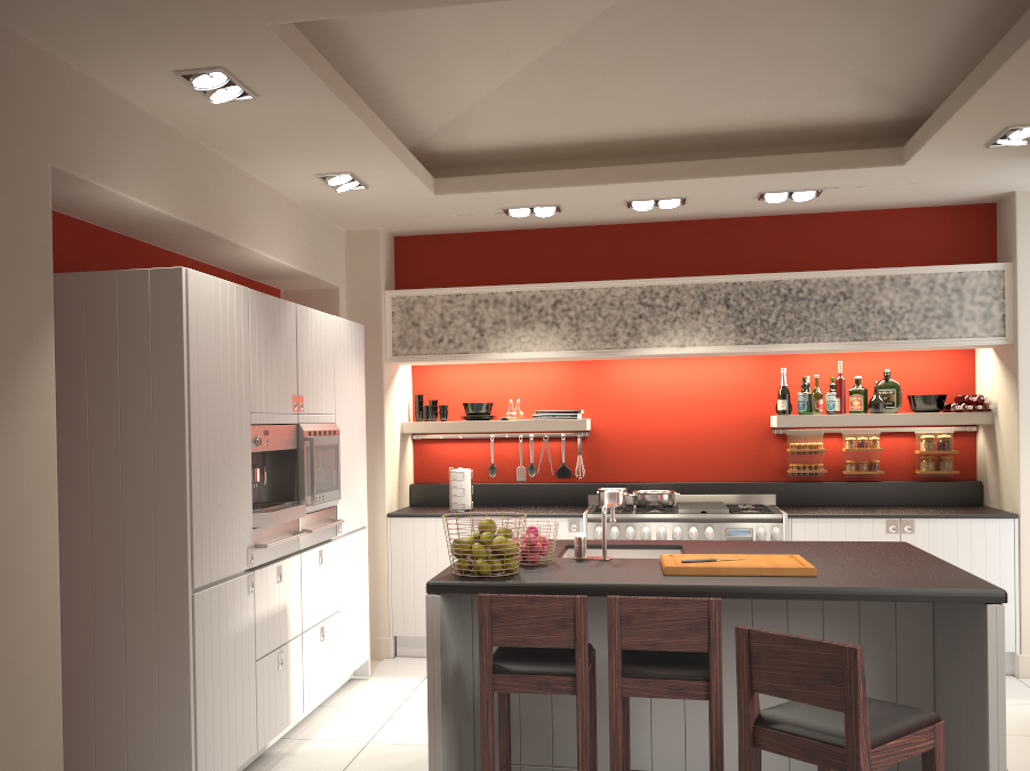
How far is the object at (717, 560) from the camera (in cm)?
405.7
